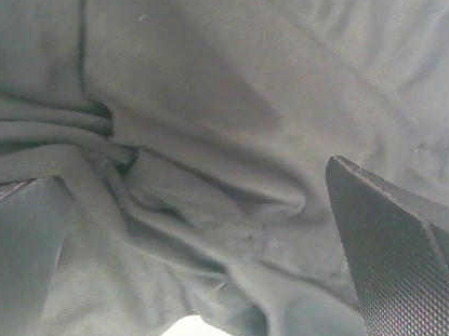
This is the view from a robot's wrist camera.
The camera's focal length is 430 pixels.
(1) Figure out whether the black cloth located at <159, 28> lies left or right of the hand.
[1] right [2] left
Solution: [2] left
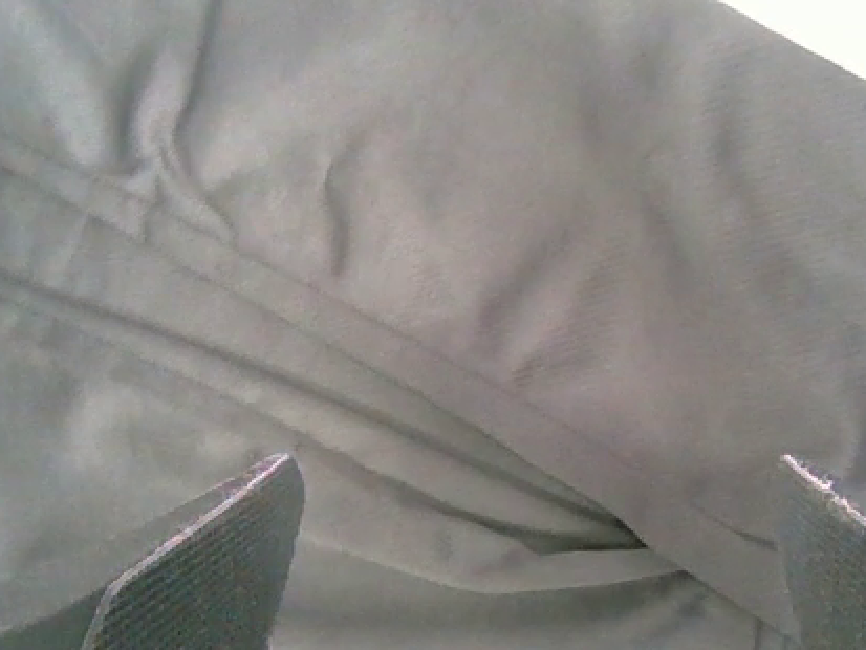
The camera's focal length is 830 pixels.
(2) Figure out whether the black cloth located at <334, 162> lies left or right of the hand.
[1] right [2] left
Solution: [2] left
